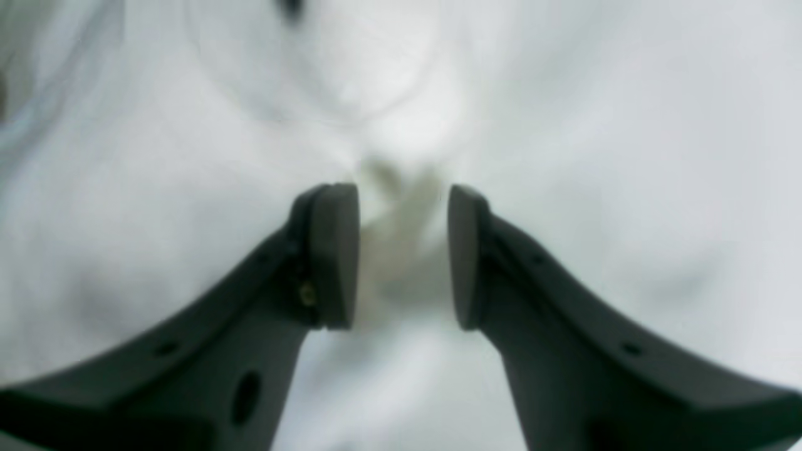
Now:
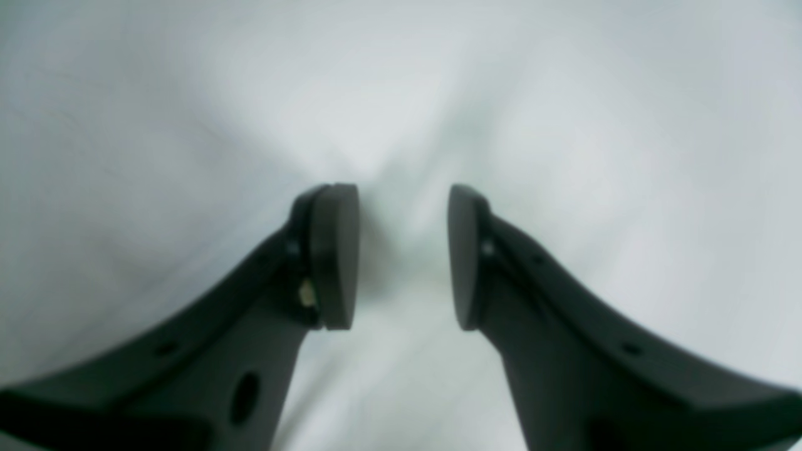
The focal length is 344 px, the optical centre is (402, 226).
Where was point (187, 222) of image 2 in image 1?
hidden
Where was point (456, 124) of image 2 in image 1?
[672, 190]
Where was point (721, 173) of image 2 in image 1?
out of view
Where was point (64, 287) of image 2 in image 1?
[100, 335]
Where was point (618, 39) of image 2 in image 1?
out of view
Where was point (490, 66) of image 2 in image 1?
[742, 96]
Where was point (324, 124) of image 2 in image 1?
[459, 160]
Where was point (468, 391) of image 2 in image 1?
out of view
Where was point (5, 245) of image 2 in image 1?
[43, 264]
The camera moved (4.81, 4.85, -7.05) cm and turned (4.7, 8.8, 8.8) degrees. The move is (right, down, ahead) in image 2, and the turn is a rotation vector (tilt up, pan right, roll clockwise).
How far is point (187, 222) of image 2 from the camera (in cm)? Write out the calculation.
Match in image 1: hidden, so can't triangulate
Depth by eye ≈ 20.8 cm
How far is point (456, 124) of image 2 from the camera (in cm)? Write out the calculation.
Match in image 1: (672, 190)
Lens distortion: small
Corrected for the turn = (672, 190) rotated by (-4.7, -8.8, -8.8) degrees = (588, 188)
Parallax in x = 588 - 456 = 132 px
Pixels from centre = 588 - 402 = 186 px
Depth = (focal length × move right - pixels from centre × move ahead) / parallax = (344 × 4.81 - 186 × (-7.05)) / 132 = (1654.64 - (-1311.3)) / 132 = 2965.94 / 132 = 22.5 cm
